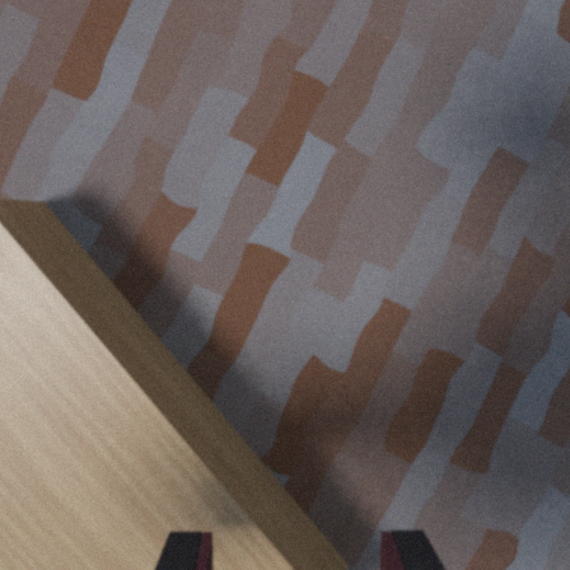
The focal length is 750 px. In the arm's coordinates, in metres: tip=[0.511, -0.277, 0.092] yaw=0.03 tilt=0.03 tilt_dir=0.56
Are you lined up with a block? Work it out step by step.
Block: pixel (50, 409)
Where the gripper would land: (280, 440)
Error right in the image ≈ -0.046 m
Error up in the image ≈ 0.020 m
Image right, in the arm's axes = (cos(yaw), sin(yaw)) = (cos(0.03), sin(0.03)) = (1.000, 0.030)
Image up, in the arm's axes = (-sin(yaw), cos(yaw)) = (-0.030, 1.000)
Move = error right * image right + error up * image up = -0.046 * (1.000, 0.030) + 0.020 * (-0.030, 1.000) = (-0.047, 0.019) m
New position = tip + move = (0.511, -0.277) + (-0.047, 0.019) = (0.464, -0.258) m
Distance to move = sqrt((-0.047)^2 + 0.019^2) = 0.051 m
Lined up (within 0.02 m)? 0.051 >= 0.02, so no
